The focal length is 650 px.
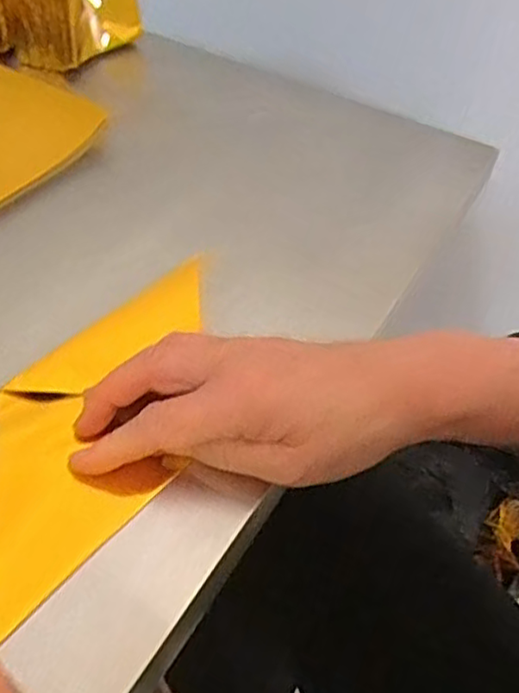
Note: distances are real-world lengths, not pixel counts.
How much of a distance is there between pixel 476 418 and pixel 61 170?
0.330 meters

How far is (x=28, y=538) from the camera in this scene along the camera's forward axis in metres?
0.288

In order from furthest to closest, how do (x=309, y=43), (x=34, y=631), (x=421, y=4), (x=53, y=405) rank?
(x=309, y=43) → (x=421, y=4) → (x=53, y=405) → (x=34, y=631)

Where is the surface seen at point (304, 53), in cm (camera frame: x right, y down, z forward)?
(6.3, -40.7, 89.5)

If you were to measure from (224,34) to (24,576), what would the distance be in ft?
2.798

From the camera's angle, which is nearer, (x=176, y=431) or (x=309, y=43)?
(x=176, y=431)

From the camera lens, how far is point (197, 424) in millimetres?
290

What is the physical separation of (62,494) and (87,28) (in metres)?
0.431

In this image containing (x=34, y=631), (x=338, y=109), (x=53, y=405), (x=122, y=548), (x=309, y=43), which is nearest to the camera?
(x=34, y=631)

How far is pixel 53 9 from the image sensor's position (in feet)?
1.665

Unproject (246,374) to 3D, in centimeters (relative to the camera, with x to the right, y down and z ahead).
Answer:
(-0.6, 1.2, 28.7)

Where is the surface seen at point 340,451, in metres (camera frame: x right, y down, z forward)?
(0.035, 0.046, 0.287)

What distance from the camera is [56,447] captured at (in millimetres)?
317

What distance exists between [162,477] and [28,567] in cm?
7.0

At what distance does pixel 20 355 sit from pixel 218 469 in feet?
0.475

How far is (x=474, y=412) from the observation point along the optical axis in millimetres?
295

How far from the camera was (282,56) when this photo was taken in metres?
0.924

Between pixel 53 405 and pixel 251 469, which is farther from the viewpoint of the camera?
pixel 53 405

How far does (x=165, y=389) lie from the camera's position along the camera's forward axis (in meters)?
0.307

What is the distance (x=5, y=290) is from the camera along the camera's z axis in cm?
39.8

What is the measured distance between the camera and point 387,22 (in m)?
0.721

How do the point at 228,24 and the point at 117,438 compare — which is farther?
the point at 228,24

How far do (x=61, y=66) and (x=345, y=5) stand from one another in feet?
1.146
